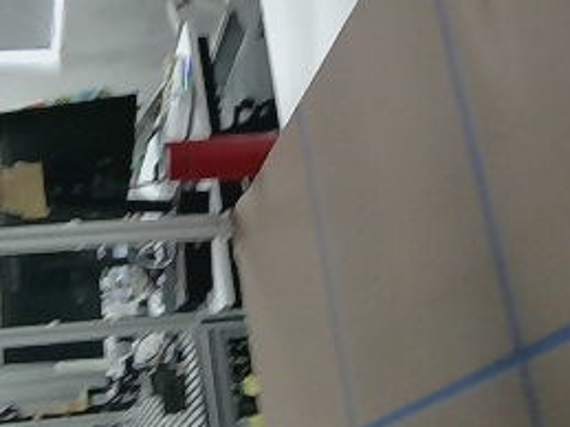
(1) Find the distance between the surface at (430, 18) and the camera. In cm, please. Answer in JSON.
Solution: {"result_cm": 88.5}
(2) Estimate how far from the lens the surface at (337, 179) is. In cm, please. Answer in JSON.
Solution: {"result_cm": 114.5}
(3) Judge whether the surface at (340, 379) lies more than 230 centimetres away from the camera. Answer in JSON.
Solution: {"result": false}
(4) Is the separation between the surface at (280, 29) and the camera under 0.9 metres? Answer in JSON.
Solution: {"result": false}
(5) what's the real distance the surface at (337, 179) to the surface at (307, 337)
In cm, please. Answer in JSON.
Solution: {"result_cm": 24.8}
